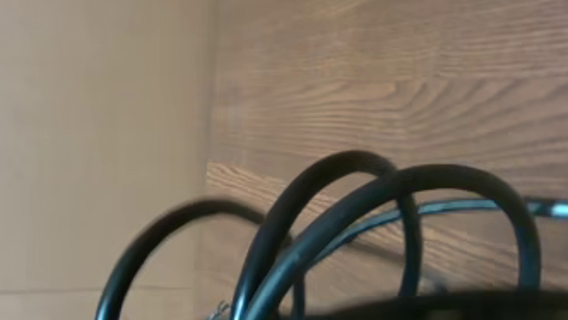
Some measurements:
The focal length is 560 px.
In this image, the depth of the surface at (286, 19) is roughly 72.8 cm.
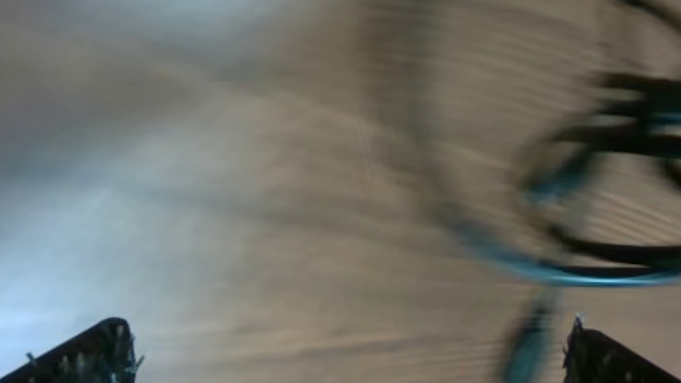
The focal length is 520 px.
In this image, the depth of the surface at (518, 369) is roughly 53.0 cm.
